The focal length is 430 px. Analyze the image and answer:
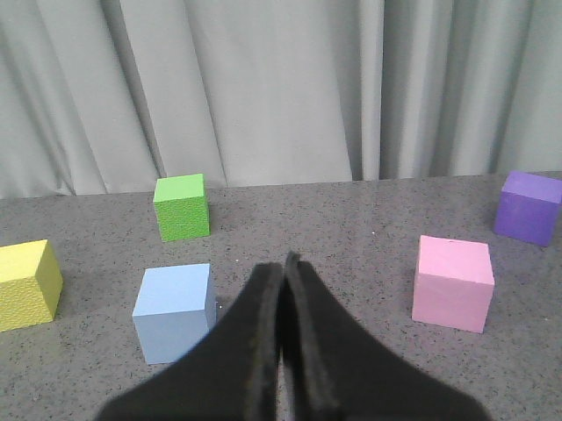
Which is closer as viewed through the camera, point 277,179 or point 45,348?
point 45,348

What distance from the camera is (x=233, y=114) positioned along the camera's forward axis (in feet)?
2.072

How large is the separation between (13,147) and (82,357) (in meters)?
0.381

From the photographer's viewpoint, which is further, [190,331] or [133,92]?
[133,92]

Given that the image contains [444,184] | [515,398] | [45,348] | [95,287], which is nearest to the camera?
[515,398]

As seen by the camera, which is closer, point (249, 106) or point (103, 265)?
point (103, 265)

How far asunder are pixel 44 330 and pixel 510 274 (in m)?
0.486

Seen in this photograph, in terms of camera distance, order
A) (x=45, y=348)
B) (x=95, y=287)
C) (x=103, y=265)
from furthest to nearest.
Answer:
(x=103, y=265) → (x=95, y=287) → (x=45, y=348)

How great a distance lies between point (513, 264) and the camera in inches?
18.87

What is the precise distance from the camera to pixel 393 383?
0.208 feet

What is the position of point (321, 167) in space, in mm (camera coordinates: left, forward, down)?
(-62, 661, -37)

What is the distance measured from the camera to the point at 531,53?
0.614 meters

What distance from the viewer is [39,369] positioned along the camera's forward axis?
15.35 inches

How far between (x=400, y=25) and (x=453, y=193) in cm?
24.6

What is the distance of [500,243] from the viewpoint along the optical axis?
0.513 metres

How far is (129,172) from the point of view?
656 mm

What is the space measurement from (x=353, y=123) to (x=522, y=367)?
0.388 metres

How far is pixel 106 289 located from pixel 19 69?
349 millimetres

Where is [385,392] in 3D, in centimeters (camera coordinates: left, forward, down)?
(-1.5, 6.1, 2.8)

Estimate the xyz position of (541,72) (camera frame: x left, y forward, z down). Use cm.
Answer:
(-37.1, 62.0, -17.0)

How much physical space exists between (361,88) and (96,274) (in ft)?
1.396

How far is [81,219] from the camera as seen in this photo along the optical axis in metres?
0.611

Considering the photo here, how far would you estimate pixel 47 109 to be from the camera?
0.625m
